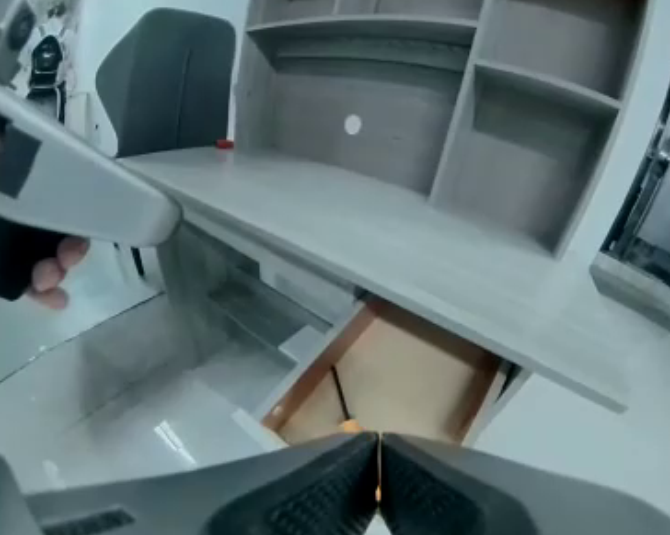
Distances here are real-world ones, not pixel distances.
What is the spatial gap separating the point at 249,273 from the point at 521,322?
3.048 ft

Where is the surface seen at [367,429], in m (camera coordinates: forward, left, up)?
(0.285, -0.033, -0.186)

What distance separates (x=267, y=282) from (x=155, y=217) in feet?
3.291

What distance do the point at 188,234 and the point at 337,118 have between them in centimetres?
51.9

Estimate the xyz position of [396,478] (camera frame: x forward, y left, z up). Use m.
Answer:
(0.083, -0.020, -0.078)

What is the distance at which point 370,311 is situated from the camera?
1.186ft

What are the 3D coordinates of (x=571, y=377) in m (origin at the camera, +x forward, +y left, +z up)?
(0.157, -0.183, -0.084)

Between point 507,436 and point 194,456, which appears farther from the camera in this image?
point 194,456

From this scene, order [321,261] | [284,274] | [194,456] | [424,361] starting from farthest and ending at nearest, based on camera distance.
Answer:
[194,456] > [284,274] > [424,361] > [321,261]

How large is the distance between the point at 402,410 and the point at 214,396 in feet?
2.745

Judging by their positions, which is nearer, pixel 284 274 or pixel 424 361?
pixel 424 361

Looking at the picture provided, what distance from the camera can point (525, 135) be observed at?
45.7cm

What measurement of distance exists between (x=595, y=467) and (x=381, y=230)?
0.939m

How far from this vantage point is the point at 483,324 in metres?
0.210

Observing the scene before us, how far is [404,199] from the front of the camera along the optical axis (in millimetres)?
535

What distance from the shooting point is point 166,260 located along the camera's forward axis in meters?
0.754

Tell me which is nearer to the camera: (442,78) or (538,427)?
(442,78)

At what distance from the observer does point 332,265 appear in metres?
0.277

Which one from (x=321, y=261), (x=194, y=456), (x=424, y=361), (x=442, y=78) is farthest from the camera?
(x=194, y=456)

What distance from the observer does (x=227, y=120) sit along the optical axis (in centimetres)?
92.1

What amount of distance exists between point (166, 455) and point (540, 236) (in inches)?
46.71

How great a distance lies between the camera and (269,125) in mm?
846

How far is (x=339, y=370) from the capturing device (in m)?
0.341
